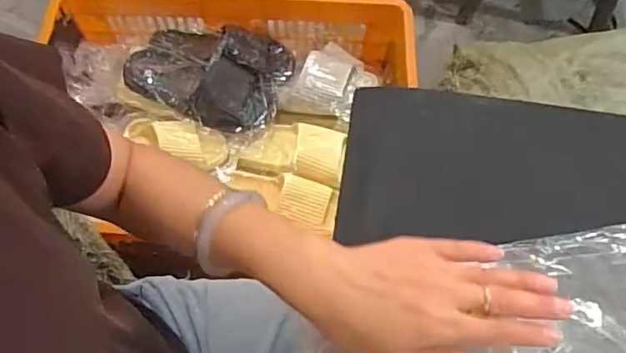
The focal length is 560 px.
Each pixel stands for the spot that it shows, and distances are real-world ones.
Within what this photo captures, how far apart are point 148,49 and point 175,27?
0.288ft

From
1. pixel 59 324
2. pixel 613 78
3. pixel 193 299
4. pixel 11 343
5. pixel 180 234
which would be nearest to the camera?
pixel 11 343

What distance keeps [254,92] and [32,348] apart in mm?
768

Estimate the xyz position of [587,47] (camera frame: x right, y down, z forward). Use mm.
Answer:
(462, -218, 949)

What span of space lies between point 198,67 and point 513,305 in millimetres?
777

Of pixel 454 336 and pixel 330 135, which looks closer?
pixel 454 336

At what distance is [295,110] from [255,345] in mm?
491

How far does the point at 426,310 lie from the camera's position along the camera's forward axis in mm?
334

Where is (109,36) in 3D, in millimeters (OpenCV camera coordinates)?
(-423, -291, 1154)

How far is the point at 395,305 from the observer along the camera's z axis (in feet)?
1.100

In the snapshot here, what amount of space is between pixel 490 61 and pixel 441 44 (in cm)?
52.3

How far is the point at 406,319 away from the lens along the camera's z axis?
334 mm

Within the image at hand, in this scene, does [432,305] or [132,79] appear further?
[132,79]

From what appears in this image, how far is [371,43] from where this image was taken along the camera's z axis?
1.124m

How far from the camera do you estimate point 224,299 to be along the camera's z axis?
0.673 m

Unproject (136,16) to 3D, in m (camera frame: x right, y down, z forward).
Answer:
(-0.346, -0.313, 1.085)

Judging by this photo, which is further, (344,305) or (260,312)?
(260,312)

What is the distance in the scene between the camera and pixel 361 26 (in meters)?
1.089

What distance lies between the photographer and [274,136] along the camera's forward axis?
0.994 metres

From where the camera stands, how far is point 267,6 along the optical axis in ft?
3.447

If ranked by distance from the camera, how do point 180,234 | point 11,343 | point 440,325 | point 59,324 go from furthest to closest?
point 180,234 > point 440,325 > point 59,324 > point 11,343

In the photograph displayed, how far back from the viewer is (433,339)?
0.335m

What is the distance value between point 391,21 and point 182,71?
1.333 feet
